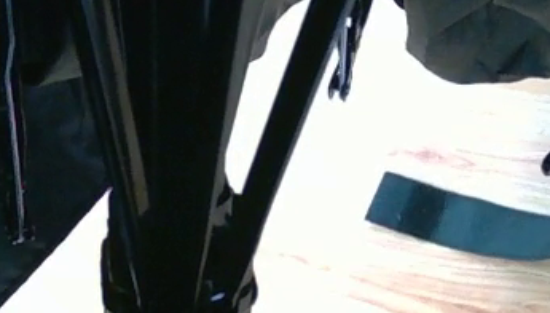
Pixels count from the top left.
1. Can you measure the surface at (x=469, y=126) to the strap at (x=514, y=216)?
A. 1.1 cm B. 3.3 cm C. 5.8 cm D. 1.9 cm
C
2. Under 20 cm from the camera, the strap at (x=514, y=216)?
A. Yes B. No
B
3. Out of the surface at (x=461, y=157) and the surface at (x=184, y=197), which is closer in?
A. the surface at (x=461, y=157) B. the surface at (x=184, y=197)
B
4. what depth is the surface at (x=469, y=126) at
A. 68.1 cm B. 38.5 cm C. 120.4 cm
B
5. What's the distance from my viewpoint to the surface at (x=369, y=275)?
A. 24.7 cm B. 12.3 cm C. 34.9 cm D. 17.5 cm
C
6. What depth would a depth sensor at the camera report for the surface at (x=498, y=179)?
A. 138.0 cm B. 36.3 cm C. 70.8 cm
B
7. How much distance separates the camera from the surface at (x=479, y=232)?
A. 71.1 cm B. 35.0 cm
B
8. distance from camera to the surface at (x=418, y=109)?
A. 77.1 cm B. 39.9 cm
B
